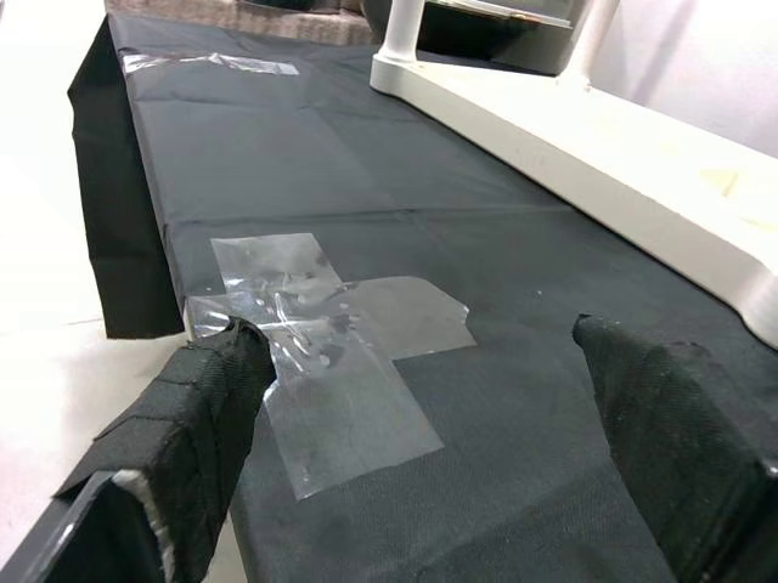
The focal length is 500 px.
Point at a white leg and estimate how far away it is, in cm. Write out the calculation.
Pixel: (395, 43)
Edges: (387, 27), (419, 32)
Span in pixels = sqrt((419 - 387)^2 + (32 - 27)^2) = 32 px
Real span: about 3.9 cm
Depth = focal length * real span / span in pixels = 500 * 3.9 / 32 = 60.9 cm
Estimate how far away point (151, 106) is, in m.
0.398
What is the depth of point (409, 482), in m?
0.162
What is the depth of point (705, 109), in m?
0.800
